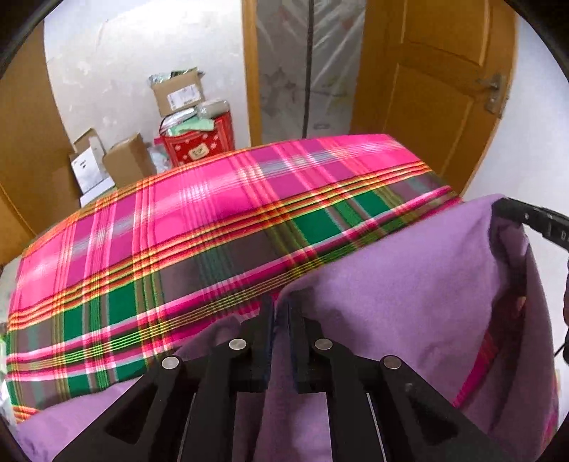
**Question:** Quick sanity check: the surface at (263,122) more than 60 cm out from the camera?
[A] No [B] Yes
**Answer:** [B]

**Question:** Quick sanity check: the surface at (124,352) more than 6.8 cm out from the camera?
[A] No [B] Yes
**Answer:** [B]

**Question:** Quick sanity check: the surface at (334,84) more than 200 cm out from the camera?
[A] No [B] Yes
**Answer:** [A]

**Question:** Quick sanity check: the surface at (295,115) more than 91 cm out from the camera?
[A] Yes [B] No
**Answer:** [A]

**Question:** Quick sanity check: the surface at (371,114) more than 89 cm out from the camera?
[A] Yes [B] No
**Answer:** [A]

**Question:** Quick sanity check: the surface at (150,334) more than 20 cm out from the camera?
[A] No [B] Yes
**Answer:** [A]

